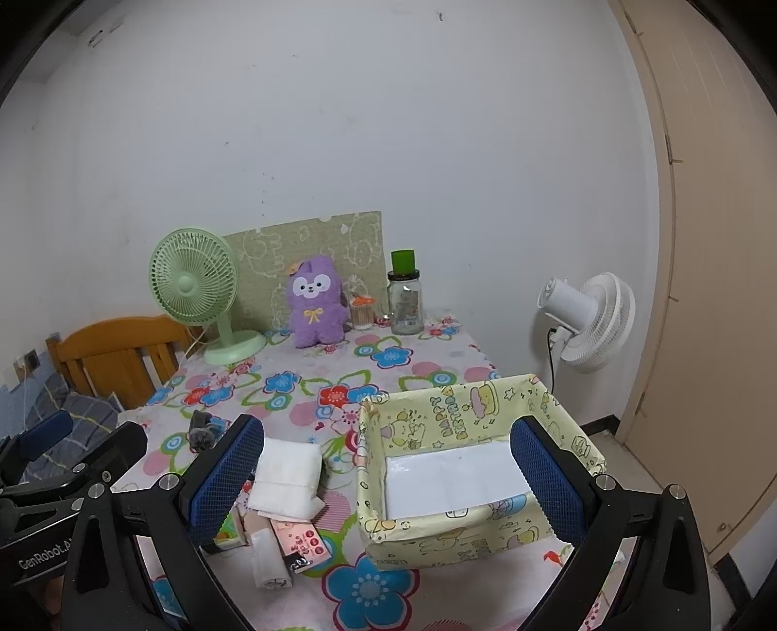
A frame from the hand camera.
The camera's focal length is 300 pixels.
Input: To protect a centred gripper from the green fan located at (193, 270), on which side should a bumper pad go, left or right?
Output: Left.
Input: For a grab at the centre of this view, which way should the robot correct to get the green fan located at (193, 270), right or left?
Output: Left.
